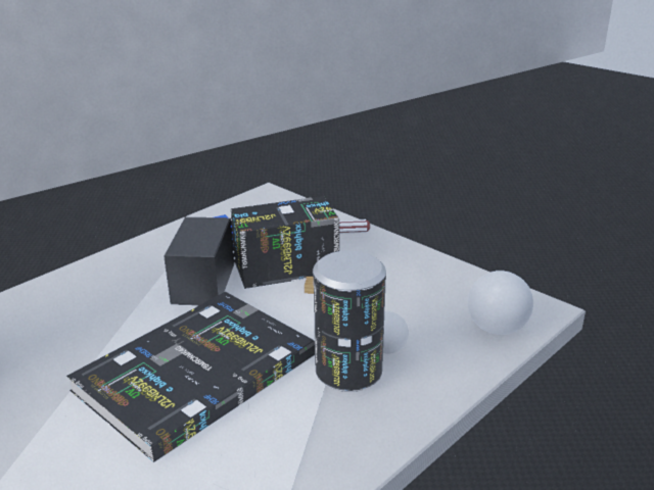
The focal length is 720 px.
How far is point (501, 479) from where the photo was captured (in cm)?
177.3

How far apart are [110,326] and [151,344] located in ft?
0.292

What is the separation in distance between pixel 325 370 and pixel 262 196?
0.452 m

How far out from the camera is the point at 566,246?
2.788 meters

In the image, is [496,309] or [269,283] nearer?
[496,309]

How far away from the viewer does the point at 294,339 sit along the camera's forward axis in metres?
0.731

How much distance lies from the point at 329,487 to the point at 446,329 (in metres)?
0.253

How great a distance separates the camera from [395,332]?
2.359 feet

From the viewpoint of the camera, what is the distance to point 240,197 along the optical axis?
107.8 cm

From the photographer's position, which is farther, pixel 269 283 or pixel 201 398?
pixel 269 283

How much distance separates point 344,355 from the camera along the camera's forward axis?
0.663m

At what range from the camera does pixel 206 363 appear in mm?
696

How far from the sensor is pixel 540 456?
1.838 meters

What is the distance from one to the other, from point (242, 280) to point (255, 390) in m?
0.198

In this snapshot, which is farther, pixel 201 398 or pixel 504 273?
pixel 504 273

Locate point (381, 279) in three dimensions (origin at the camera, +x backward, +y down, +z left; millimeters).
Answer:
(-642, 30, -48)

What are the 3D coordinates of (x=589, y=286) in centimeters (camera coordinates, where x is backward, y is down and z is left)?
(-253.9, 14.3, -90.6)

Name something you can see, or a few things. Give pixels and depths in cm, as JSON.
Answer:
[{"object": "can", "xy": [348, 320], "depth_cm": 64.3}, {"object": "box", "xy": [282, 240], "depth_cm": 83.3}, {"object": "block", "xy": [199, 260], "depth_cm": 78.8}, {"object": "book", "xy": [189, 373], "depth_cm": 68.4}]
